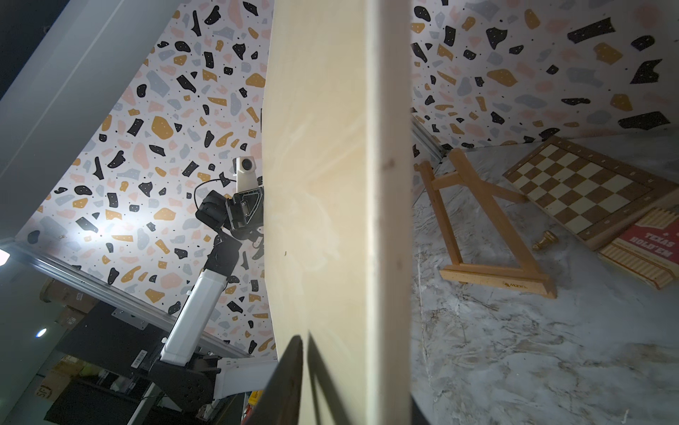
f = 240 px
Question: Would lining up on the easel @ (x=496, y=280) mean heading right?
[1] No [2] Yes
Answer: 2

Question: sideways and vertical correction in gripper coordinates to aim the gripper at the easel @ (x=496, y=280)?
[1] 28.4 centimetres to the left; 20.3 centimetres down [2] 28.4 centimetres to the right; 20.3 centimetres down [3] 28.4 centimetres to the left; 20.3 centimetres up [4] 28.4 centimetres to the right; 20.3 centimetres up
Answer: 2

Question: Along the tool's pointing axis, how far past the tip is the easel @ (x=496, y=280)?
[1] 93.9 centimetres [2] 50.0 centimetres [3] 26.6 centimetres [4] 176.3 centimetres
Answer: 3

